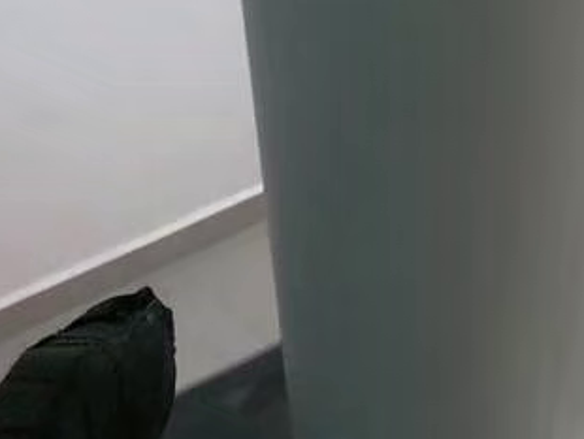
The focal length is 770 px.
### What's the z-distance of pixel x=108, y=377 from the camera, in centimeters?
8.2 cm

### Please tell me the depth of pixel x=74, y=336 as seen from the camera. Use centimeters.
8.8 cm

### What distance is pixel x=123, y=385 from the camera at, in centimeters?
8.5 cm

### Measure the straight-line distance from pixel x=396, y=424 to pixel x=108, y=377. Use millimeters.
31 mm

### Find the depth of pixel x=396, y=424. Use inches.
3.2 in

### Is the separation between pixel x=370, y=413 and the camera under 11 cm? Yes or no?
Yes

